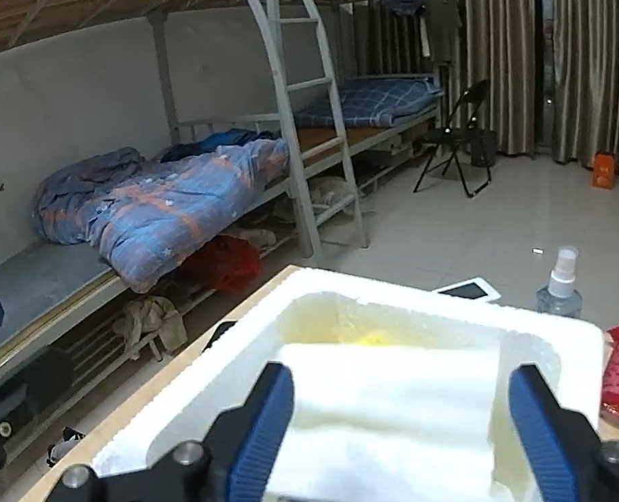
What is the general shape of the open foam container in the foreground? Rectangular with rounded corners
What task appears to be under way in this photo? The gripper appears to be placing a white item into a container or removing it from one.
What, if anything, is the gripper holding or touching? The gripper's fingers are open on either side of a white object, but it is not clear whether they are touching it.
depth of the spray bottle at 558,290
(Unit: feet) Roughly is fine. roughly 1 foot
